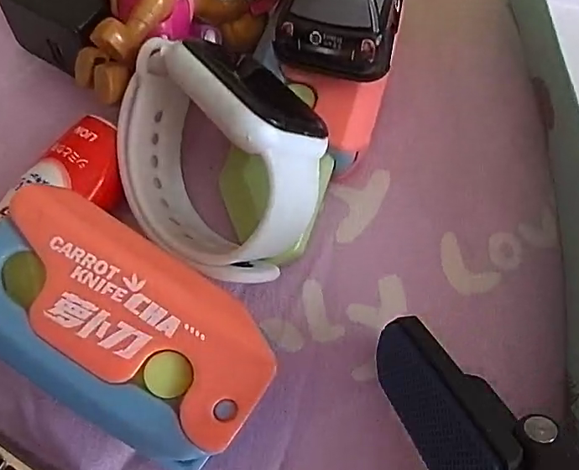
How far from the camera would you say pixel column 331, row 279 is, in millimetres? Roughly 136mm.
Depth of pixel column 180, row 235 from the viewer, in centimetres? Somewhere near 12.8cm.
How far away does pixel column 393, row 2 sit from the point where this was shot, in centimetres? I'd say 13.3cm.
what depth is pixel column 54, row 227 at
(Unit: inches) About 3.9in.
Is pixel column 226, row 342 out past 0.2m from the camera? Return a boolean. false
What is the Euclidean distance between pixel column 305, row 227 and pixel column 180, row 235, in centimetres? I'd say 3.2cm.
